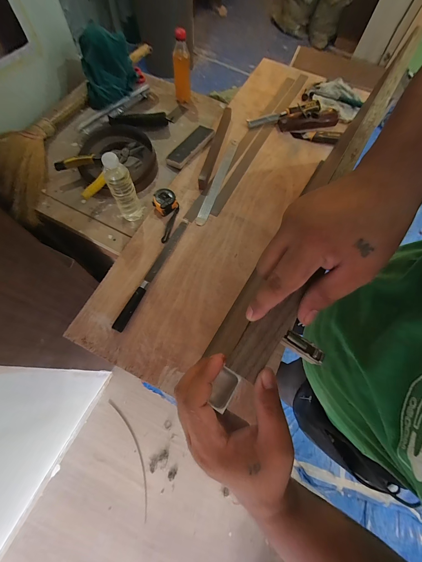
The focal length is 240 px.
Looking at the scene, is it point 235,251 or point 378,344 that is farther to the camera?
point 235,251

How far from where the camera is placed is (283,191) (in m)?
0.693

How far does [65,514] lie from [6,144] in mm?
1379

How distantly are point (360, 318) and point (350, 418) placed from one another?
0.423 feet

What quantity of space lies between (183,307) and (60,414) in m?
0.998

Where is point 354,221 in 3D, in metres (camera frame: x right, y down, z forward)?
(0.097, -0.040, 0.161)

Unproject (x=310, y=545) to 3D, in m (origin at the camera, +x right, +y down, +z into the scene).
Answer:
(0.085, 0.226, 0.204)

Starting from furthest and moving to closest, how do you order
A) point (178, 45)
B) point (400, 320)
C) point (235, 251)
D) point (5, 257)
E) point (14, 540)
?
point (14, 540)
point (178, 45)
point (235, 251)
point (5, 257)
point (400, 320)

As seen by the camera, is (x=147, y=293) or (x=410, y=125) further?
(x=147, y=293)

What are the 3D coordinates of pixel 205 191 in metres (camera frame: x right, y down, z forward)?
(-0.015, -0.255, 0.679)

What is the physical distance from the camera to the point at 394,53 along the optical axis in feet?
5.930

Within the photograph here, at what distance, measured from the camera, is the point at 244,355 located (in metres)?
0.214

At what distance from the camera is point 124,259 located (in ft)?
1.962

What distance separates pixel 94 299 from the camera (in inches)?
21.81

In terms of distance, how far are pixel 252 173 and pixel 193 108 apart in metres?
0.352

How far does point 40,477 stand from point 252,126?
5.321ft

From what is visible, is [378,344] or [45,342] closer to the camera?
[378,344]

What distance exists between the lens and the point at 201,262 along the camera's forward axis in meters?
0.602

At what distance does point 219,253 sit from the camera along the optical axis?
61.2 cm

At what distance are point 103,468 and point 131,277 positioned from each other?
3.265 feet

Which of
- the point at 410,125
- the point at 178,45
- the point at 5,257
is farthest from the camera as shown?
the point at 178,45

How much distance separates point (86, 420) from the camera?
110.1 centimetres

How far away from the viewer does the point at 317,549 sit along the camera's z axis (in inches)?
8.08
